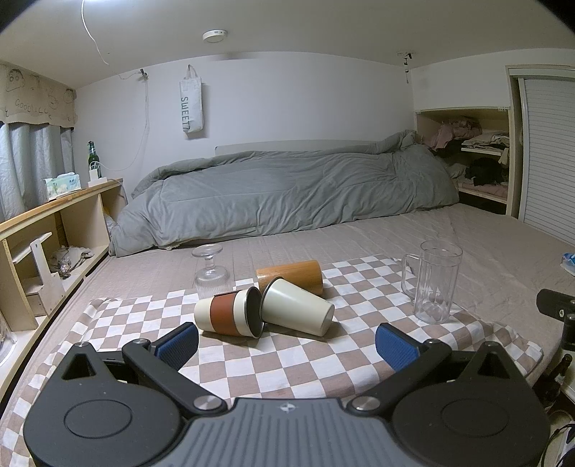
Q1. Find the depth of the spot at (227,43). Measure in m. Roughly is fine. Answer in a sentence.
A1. The camera is separated from the spot at (227,43) by 1.03 metres.

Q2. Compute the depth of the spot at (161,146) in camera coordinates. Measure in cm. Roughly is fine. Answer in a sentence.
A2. From where the picture was taken, the spot at (161,146) is about 127 centimetres away.

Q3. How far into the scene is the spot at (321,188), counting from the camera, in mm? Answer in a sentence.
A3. The camera is separated from the spot at (321,188) by 1278 millimetres.

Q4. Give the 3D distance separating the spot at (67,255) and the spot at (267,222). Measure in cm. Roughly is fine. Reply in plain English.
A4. Straight-line distance, the spot at (67,255) to the spot at (267,222): 87 centimetres.

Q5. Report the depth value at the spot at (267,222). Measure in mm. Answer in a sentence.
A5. The spot at (267,222) sits 1166 millimetres from the camera.

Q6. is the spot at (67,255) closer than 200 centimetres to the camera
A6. Yes.

